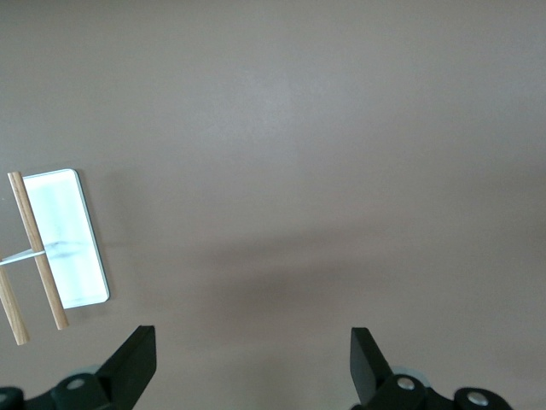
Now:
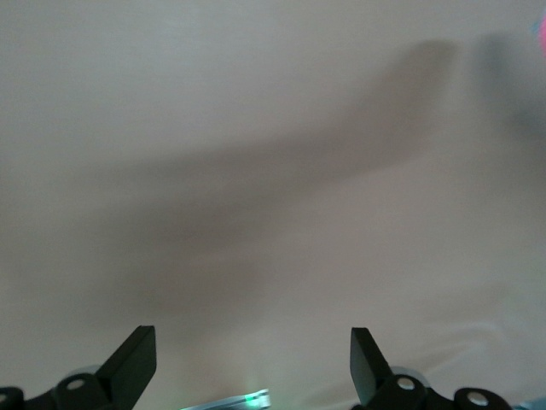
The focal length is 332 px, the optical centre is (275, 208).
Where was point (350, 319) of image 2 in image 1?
[422, 361]
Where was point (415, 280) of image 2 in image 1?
[491, 325]
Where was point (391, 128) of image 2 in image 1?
[450, 174]
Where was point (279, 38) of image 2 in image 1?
[349, 105]
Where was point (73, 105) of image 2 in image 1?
[195, 160]
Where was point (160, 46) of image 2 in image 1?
[259, 116]
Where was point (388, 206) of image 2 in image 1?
[454, 246]
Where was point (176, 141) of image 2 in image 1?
[266, 186]
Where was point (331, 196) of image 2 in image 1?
[397, 235]
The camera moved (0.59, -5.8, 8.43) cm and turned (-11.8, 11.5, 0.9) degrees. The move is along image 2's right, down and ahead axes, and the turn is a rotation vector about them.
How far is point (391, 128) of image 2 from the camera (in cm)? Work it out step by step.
In image 1: (450, 174)
Lens distortion: small
Corrected for the turn = (450, 174) rotated by (11.8, -11.5, -0.9) degrees = (376, 106)
Disparity in y = 106 - 128 = -22 px
Pixels from centre = 106 - 208 = -102 px
Depth = (focal length × move down - pixels from centre × move ahead) / disparity = (332 × (-5.8) - (-102) × 8.43) / (-22) = (-1925.6 - (-859.86)) / (-22) = -1065.74 / (-22) = 48.4 cm
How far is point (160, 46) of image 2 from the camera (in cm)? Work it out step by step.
In image 1: (259, 116)
Lens distortion: small
Corrected for the turn = (259, 116) rotated by (11.8, -11.5, -0.9) degrees = (184, 33)
Disparity in x = 184 - 160 = 24 px
Pixels from centre = 184 - 275 = -91 px
Depth = (focal length × move right - pixels from centre × move ahead) / disparity = (332 × 0.59 - (-91) × 8.43) / 24 = (195.88 - (-767.13)) / 24 = 963.01 / 24 = 40.1 cm
